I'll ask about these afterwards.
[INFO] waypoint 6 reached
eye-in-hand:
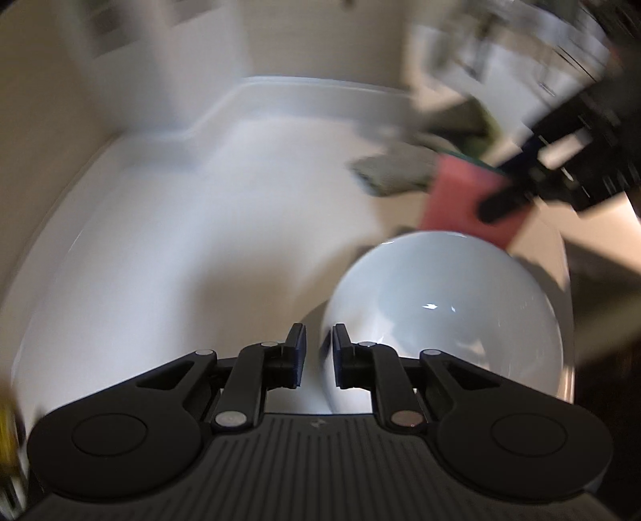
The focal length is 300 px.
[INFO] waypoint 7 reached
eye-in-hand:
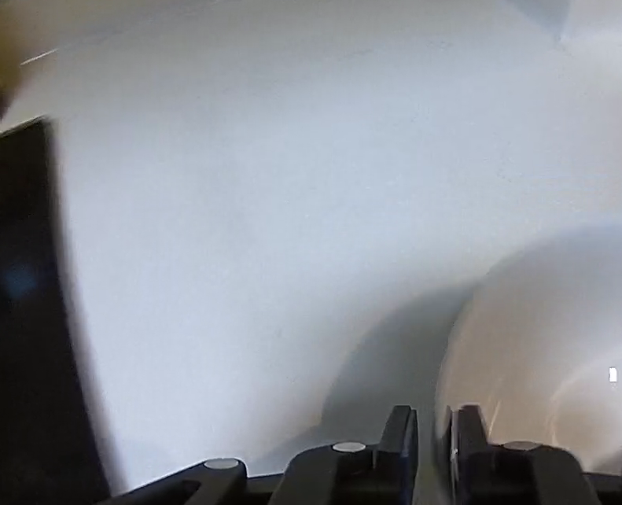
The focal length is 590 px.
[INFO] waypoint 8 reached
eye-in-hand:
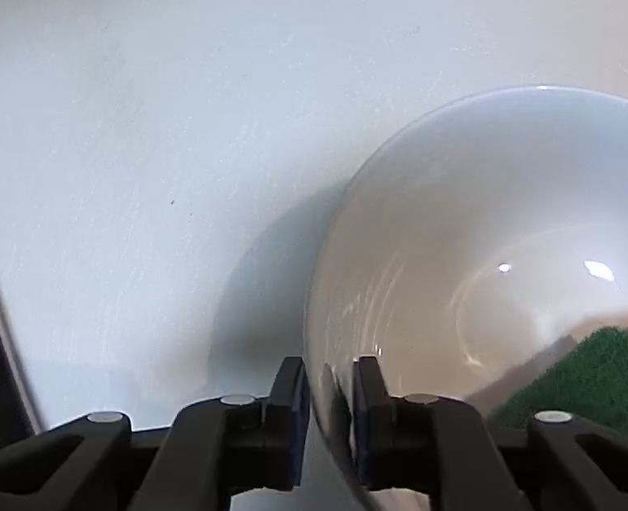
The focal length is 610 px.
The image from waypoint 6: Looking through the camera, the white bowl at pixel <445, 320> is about 20 centimetres away.
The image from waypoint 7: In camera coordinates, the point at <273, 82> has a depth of 36 centimetres.
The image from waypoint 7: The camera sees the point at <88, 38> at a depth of 41 centimetres.
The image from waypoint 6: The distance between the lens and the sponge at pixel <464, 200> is 18 centimetres.
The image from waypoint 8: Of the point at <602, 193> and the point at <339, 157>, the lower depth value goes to the point at <602, 193>.
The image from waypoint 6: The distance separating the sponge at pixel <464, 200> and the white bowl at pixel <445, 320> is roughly 9 centimetres.
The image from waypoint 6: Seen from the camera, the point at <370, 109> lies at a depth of 37 centimetres.
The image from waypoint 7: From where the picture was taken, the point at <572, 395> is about 19 centimetres away.
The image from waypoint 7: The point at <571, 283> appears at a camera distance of 19 centimetres.
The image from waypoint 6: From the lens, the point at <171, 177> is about 34 centimetres away.
